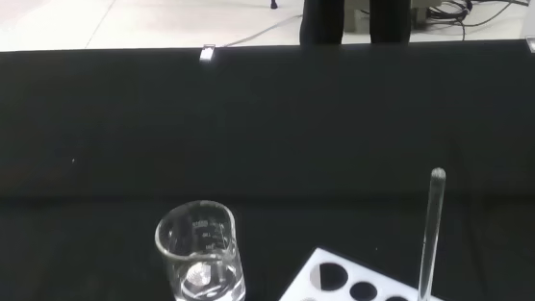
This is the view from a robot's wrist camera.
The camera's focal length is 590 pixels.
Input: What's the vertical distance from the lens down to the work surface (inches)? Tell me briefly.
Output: It's 18.5 inches up.
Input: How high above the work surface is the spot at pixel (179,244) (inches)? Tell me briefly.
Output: Its height is 2.6 inches.
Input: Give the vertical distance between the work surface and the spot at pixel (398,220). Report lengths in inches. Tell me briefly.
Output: Its height is 0.0 inches.
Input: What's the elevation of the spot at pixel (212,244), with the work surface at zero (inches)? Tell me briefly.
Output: It's 1.8 inches up.
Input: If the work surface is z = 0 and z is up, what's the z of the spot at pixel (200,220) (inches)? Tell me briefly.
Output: Its height is 3.0 inches.
